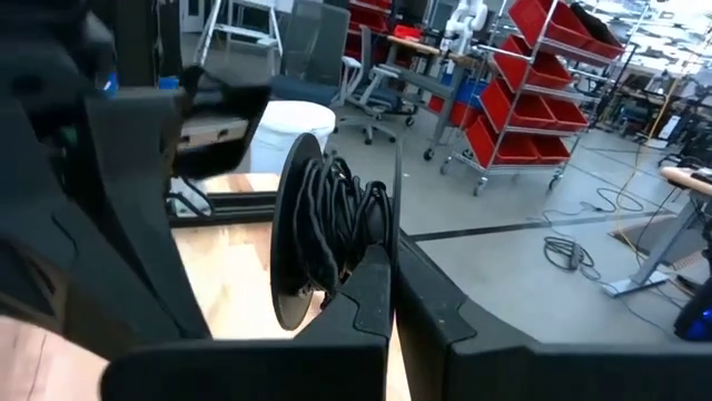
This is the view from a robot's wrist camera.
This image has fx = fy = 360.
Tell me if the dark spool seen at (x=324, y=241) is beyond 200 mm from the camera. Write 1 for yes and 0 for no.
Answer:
0
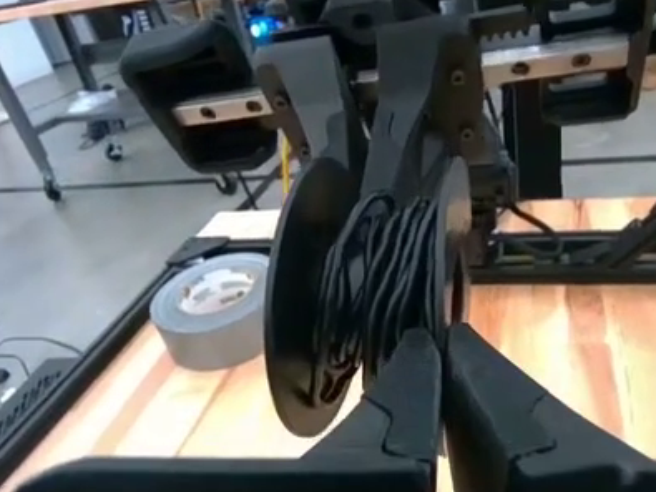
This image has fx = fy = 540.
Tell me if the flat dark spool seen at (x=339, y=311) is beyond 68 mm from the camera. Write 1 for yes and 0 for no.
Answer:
1
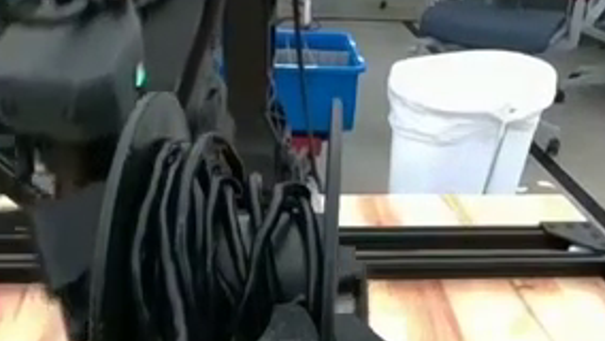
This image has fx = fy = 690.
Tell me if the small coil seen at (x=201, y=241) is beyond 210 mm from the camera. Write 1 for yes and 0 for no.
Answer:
0
